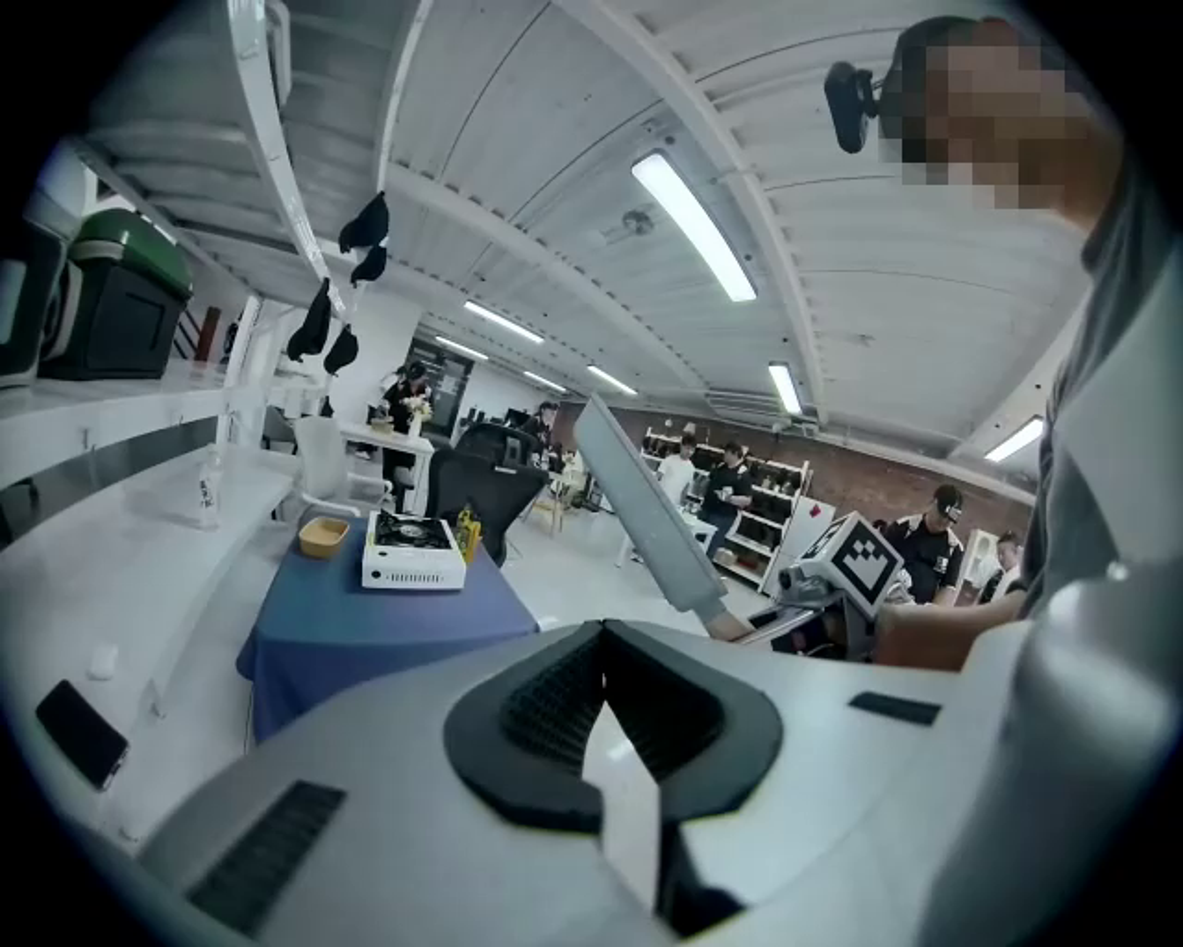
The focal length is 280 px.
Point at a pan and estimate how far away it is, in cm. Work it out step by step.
Location: (647, 518)
Endpoints: (632, 541), (678, 510)
Apparent span = √((678 - 632)² + (541 - 510)²) = 55 px
Actual span ≈ 3.9 cm
Distance from the camera = focal length × actual span / apparent span = 280 × 3.9 / 55 = 19.9 cm
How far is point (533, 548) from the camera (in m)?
2.801
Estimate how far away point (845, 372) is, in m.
2.303
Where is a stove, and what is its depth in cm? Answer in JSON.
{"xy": [413, 552], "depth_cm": 63.7}
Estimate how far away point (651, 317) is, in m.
2.993
